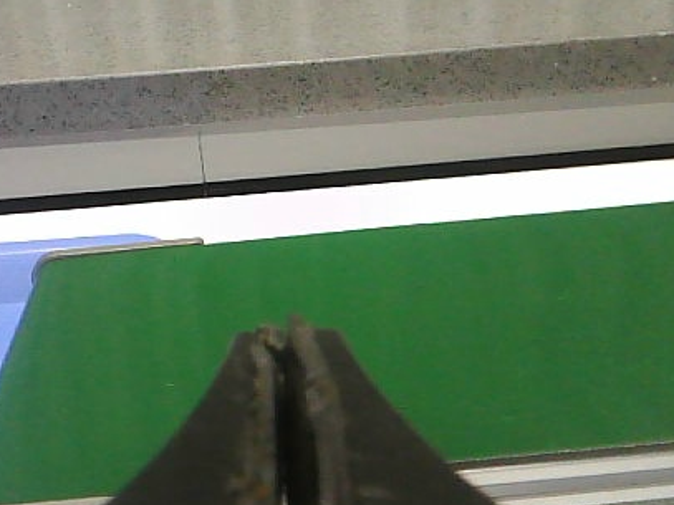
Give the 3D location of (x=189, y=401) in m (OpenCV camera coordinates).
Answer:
(-0.052, 0.052, 0.287)

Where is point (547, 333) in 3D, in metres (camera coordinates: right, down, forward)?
(0.078, 0.030, 0.313)

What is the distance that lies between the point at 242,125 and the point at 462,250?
0.236m

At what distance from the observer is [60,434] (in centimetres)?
27.5

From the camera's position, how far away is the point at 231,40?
580 mm

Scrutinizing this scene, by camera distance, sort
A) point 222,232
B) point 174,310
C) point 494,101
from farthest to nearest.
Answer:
point 494,101
point 222,232
point 174,310

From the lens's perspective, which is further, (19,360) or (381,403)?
(19,360)

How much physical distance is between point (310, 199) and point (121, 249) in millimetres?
206

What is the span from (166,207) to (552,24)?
30.1cm

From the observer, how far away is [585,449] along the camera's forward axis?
0.862 feet

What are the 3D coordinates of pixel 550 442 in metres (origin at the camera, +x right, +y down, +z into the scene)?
(0.066, 0.059, 0.265)

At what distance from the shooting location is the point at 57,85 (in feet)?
1.694

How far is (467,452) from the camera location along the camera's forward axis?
26.2 centimetres

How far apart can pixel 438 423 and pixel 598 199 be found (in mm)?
312

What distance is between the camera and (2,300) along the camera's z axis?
0.454 meters

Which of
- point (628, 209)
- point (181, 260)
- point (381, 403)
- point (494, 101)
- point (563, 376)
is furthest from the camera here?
point (494, 101)

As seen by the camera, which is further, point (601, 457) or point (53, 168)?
point (53, 168)

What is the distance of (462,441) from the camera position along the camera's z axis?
0.267 meters

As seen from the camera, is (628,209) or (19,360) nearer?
(19,360)

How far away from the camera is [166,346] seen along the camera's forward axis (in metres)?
0.314

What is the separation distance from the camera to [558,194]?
1.803 ft

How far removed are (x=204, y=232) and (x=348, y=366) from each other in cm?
43.4

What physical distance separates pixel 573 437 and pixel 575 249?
118 mm
